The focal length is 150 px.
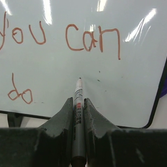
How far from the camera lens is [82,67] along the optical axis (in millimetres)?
232

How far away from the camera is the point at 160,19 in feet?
0.659

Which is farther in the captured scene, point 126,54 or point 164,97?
point 164,97

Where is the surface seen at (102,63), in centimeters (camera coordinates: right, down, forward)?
(2.8, -3.1, 22.8)

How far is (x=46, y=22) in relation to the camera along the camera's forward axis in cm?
21.1

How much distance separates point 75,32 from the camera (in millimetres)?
214

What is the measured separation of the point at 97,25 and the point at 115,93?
0.109 m

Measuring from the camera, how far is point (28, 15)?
209 millimetres

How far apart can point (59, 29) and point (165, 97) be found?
0.253m

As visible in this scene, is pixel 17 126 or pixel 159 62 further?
pixel 17 126

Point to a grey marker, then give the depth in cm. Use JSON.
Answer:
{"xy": [78, 104], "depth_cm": 12.8}

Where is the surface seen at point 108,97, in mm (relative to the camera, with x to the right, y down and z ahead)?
(42, 23, 248)

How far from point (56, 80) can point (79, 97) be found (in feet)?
0.349

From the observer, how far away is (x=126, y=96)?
0.247 meters

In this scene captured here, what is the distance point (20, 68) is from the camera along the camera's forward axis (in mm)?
240

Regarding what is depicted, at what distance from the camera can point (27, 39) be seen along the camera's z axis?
0.726 feet

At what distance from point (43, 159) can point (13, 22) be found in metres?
0.228

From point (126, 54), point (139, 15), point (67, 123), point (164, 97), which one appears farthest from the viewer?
point (164, 97)
